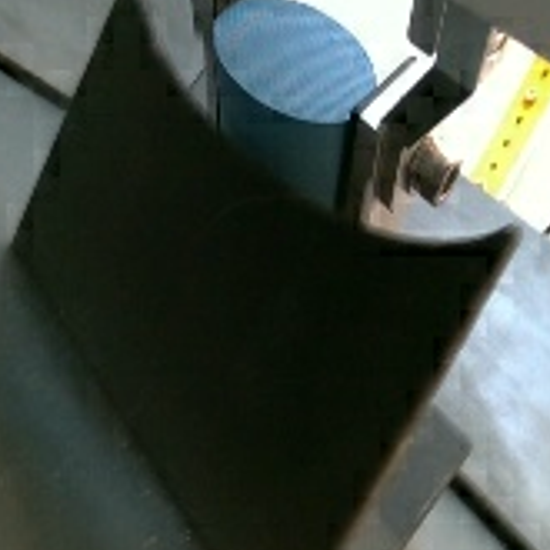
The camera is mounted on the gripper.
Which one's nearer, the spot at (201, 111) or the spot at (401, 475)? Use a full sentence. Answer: Of the spot at (401, 475) and the spot at (201, 111), the one nearer the lens is the spot at (201, 111).
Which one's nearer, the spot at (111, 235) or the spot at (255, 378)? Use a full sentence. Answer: Of the spot at (255, 378) and the spot at (111, 235), the one nearer the lens is the spot at (255, 378).
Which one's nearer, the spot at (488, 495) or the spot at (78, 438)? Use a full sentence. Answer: Of the spot at (78, 438) and the spot at (488, 495), the one nearer the lens is the spot at (78, 438).
